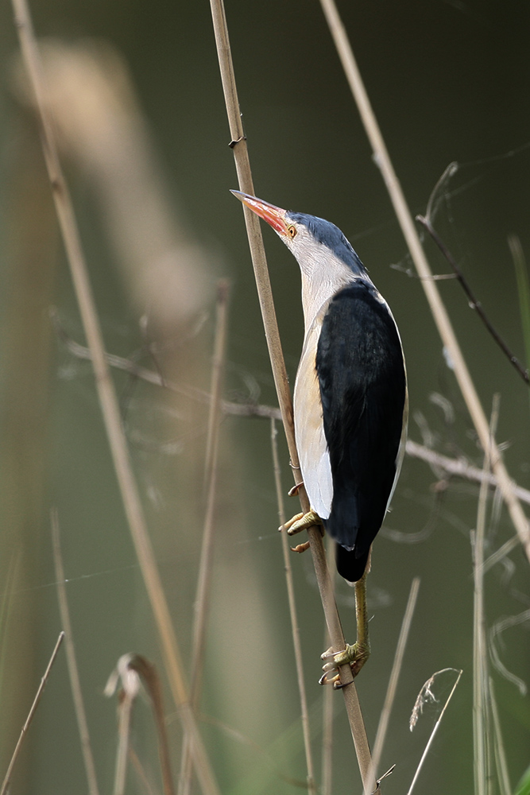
Question: Compared to 20 cm, is the bird wider? (Y/N)
Answer: N.

Question: Give me the depth of the thin twig at (x=394, y=676).
Answer: 78.3 cm.

Question: Can I get the width of the thin twig at (x=394, y=676)?
Answer: 0.6 cm.

Question: So how far away from us is the bird in this picture?
Answer: 76.7 cm.

